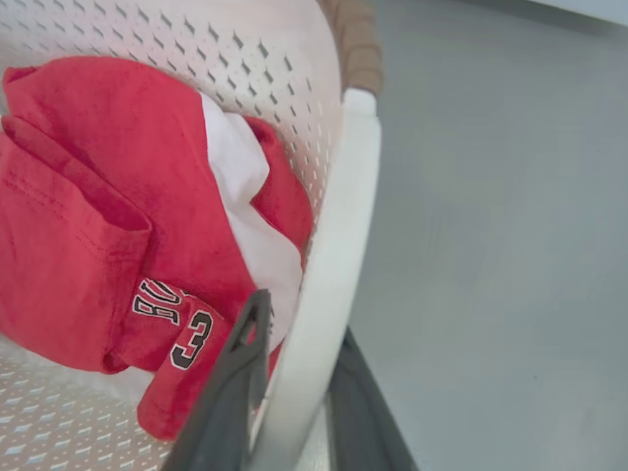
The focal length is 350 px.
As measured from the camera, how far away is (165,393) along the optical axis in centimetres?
16.7

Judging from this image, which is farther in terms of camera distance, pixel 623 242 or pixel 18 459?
pixel 623 242

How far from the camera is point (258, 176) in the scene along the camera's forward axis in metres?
0.177

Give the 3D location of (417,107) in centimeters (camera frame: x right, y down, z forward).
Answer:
(6.7, -8.4, 23.6)

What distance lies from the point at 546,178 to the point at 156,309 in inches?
9.40

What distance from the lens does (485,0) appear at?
0.240 meters

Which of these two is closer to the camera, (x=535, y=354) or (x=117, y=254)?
(x=117, y=254)

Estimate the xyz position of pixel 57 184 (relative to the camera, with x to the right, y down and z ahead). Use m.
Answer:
(-0.120, -0.024, 0.155)

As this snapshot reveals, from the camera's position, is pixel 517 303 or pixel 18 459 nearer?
pixel 18 459

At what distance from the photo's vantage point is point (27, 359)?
186 mm

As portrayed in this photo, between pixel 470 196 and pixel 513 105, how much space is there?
66 mm

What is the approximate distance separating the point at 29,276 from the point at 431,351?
8.81 inches

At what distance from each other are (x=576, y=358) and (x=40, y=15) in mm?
351

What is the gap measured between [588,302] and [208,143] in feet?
0.767

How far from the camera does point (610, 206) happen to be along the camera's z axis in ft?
0.729

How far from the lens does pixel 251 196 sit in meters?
0.178

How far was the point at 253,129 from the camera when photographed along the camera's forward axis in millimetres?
179

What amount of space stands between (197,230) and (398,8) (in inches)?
8.09

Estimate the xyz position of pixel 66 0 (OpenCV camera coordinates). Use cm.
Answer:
(-11.8, -11.3, 15.5)

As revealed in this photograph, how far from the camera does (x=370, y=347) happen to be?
0.221 m

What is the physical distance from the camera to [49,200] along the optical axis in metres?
0.154
